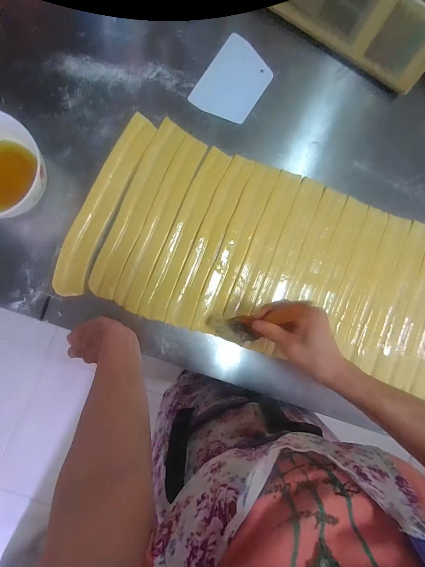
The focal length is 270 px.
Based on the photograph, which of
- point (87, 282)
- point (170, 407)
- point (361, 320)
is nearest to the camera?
point (87, 282)

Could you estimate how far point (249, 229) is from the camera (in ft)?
1.594

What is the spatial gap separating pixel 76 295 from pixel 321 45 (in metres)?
0.625

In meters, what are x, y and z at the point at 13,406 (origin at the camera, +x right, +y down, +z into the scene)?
(-1.083, 0.667, 1.494)

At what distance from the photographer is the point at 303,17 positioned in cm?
48.1

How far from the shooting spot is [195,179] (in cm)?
47.9

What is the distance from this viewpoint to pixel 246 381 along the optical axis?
485 mm

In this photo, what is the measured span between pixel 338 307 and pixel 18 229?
1.850 feet

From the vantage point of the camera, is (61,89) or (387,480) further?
(61,89)

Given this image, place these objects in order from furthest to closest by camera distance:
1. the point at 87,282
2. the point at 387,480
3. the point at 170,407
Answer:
the point at 170,407
the point at 87,282
the point at 387,480

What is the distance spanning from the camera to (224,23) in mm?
487

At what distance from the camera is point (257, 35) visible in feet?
1.625

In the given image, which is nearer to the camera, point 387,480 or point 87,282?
point 387,480

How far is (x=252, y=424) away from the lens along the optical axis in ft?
1.234

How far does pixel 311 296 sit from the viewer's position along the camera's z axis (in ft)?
1.649

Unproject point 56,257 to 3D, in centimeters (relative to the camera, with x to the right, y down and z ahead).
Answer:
(-25.7, -4.3, 45.3)

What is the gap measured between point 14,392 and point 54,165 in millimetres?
1497

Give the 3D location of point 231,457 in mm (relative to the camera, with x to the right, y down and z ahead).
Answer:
(17, 157, 248)

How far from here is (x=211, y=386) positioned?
0.550 metres

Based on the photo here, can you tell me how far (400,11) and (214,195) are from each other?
42.1 centimetres

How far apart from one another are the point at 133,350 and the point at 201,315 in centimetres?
12.7

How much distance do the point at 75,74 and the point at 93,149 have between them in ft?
0.442
